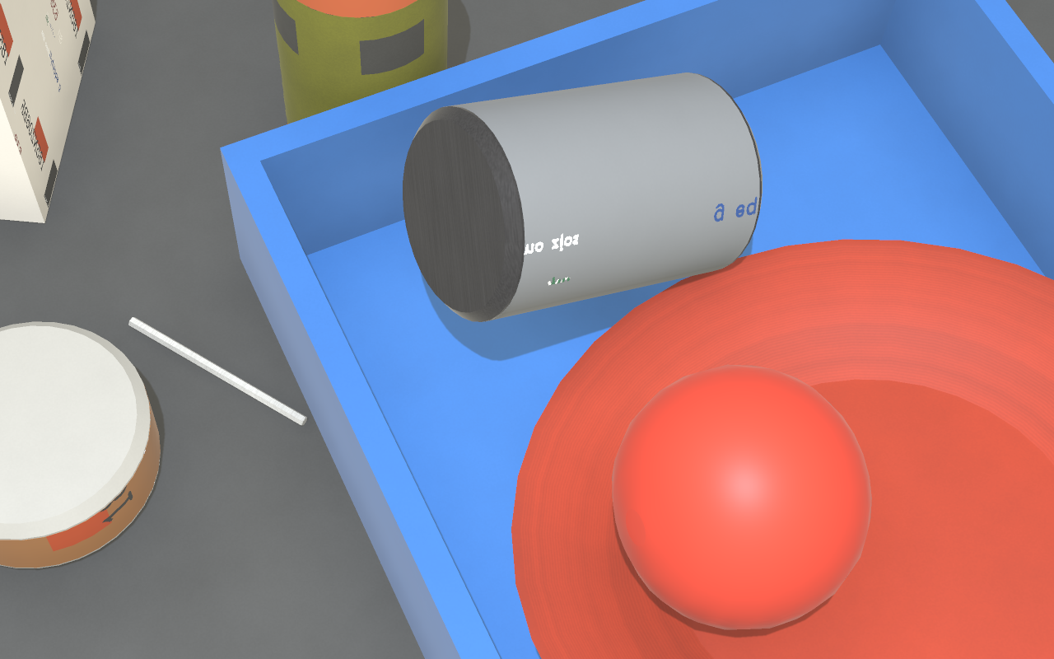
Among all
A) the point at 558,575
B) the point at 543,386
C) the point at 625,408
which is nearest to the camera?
the point at 558,575

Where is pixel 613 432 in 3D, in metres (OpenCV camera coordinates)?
(0.031, 0.036, 0.611)

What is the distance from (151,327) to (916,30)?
0.33m

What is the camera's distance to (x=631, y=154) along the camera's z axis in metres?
0.58

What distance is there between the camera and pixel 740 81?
0.72 meters

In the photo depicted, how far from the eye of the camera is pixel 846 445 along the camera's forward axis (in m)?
0.53

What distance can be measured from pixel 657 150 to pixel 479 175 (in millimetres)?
65

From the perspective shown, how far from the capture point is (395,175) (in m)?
0.66

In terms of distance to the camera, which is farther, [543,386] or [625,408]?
[543,386]

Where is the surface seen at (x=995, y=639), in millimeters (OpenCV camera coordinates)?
(151, 100, 558)

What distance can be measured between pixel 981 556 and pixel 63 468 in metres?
0.31

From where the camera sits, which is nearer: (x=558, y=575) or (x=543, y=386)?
(x=558, y=575)

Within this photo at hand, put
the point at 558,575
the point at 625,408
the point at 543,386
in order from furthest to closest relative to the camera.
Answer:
the point at 543,386 > the point at 625,408 > the point at 558,575

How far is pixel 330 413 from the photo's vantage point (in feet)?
1.97

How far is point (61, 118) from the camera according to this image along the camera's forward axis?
69.4 centimetres

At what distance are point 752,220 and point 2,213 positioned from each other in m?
0.29

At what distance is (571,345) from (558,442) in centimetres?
7.1

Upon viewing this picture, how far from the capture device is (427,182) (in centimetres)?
59.4

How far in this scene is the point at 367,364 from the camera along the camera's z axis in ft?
2.15

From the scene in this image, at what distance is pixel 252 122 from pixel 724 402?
0.28 metres

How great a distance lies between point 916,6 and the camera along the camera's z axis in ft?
2.32

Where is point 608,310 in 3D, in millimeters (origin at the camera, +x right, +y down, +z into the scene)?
(32, -7, 674)
